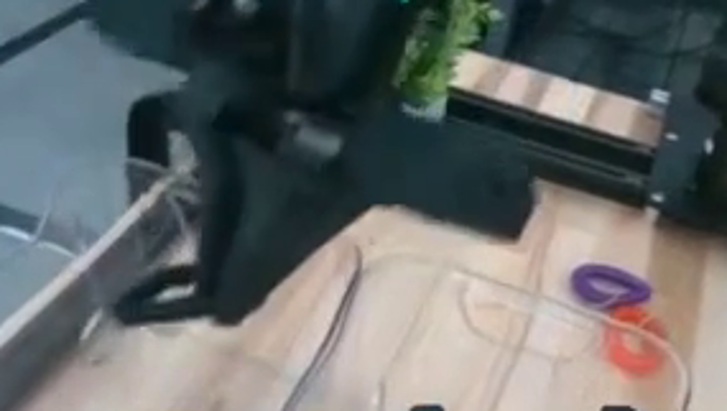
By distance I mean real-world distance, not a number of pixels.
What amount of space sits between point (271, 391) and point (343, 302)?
0.087m

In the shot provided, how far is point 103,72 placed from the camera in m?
2.530

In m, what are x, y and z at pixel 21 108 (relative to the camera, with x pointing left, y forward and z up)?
(0.897, 2.337, 0.248)

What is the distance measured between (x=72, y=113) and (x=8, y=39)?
482 millimetres

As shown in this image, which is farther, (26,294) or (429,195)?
(26,294)

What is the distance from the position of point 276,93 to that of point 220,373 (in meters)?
0.267

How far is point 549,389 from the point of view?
50.1 centimetres

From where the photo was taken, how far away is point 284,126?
0.860ft

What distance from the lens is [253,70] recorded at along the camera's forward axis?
26.8 cm

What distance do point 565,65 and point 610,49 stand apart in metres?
0.228

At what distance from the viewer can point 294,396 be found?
18.86 inches

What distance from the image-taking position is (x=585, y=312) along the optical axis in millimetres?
562

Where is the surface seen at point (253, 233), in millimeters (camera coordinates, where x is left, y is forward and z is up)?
(37, 295, -10)

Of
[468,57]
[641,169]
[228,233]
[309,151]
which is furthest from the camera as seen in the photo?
[468,57]

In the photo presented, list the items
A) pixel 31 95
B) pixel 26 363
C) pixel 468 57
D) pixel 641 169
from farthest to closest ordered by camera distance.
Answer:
pixel 31 95 → pixel 468 57 → pixel 641 169 → pixel 26 363

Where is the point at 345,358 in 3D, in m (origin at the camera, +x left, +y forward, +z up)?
(0.010, 0.509, -0.095)

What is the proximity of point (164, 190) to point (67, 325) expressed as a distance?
131 millimetres

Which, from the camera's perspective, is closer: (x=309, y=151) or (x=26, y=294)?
(x=309, y=151)

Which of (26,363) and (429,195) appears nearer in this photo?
(429,195)

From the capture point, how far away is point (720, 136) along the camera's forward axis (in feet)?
2.062

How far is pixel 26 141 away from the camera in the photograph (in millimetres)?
2216

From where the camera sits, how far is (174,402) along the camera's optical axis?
1.548 feet

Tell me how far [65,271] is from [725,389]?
1.397ft
